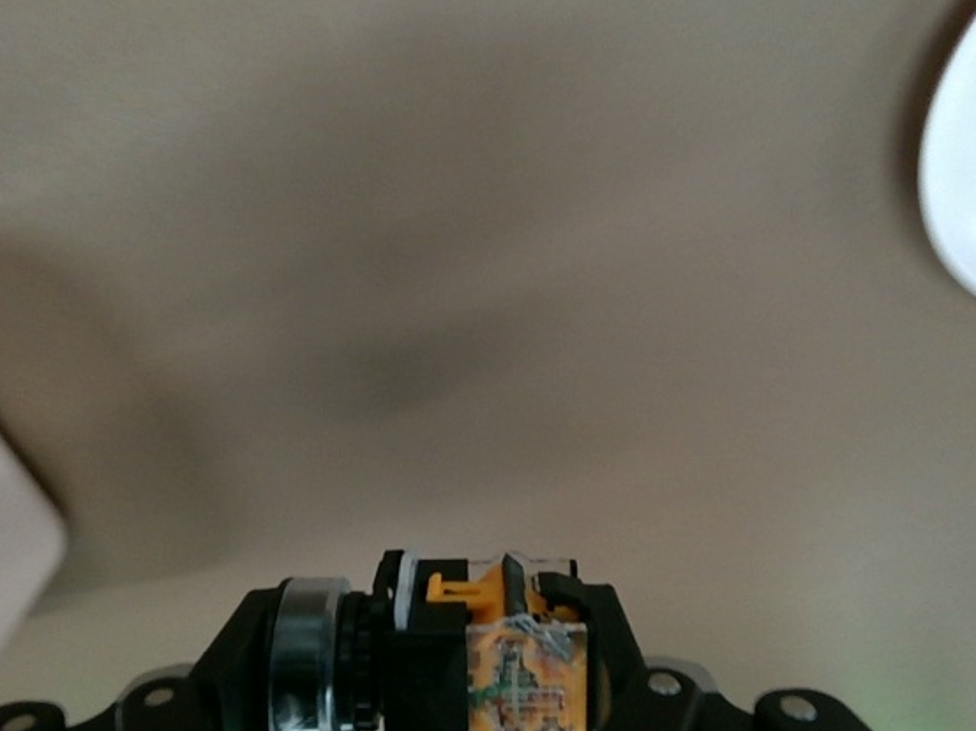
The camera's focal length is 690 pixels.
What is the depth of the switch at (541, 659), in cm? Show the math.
True size: about 2.4 cm
Endpoints: (467, 679), (587, 647)
Size in the image = sqrt((587 - 467)^2 + (679 - 647)^2) = 124 px
Depth = focal length * true size / size in the image = 690 * 2.4 / 124 = 13.4 cm
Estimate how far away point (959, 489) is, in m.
0.380
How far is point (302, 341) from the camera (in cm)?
36.9
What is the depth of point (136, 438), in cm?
41.6
